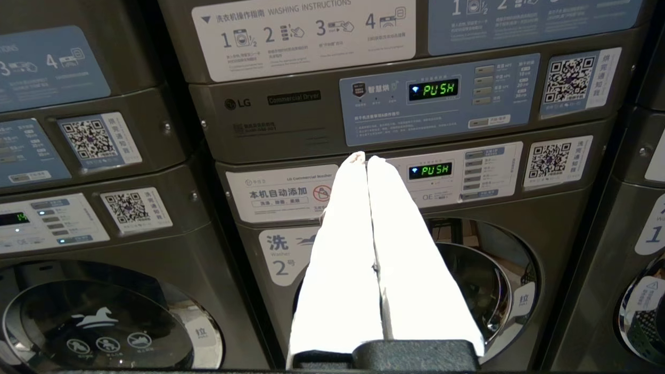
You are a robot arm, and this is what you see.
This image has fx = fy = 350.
1. Guess how far point x=137, y=127 is from the lens. Reply in plain English.
Approximately 0.536 metres.
2. In terms of depth, which comes first from the camera: the control panel near x=441, y=96 or point x=177, y=241? Reply in plain English.
The nearer one is the control panel near x=441, y=96.
3. Does point x=248, y=29 appear closer to the camera than point x=602, y=199 in this picture? (yes/no)
yes
4. Which of these two is further from the camera: point x=268, y=280, point x=64, y=181? Reply in plain English.
point x=268, y=280
5. Depth to point x=229, y=359, please. Reply in plain English.
I'd say 0.864 metres.
6. I'd like to know the distance between point x=137, y=127 and the control panel near x=441, y=96. Reply in plain English.
I'd say 0.458 metres.
7. How far apart, point to point, are point x=177, y=241 and point x=229, y=359? Reply in plain English.
That's roughly 0.392 metres.
